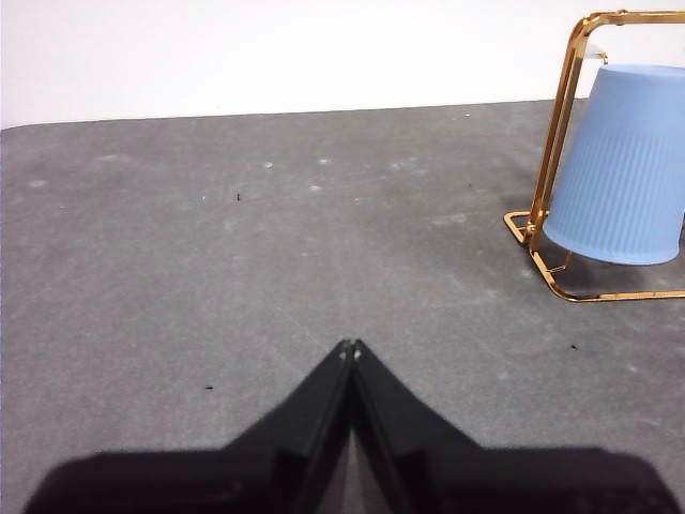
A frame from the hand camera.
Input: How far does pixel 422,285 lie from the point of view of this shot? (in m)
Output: 0.355 metres
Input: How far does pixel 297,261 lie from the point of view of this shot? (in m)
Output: 0.381 metres
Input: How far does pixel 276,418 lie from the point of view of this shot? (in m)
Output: 0.088 metres
